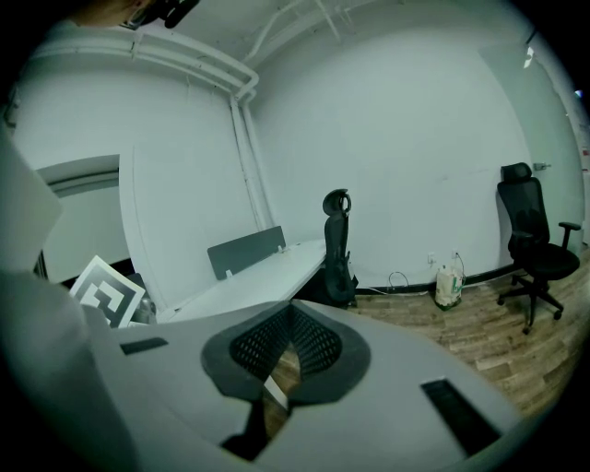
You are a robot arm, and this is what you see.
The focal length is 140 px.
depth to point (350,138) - 1.098 m.
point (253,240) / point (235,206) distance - 0.370 m.
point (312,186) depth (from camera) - 1.388 m.
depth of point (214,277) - 0.948 m.
